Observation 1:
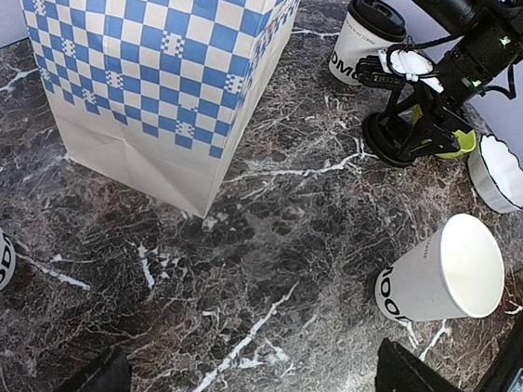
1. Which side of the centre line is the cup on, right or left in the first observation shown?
Right
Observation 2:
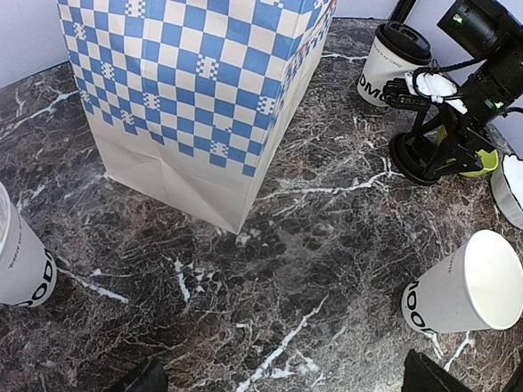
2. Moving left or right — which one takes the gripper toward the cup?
Right
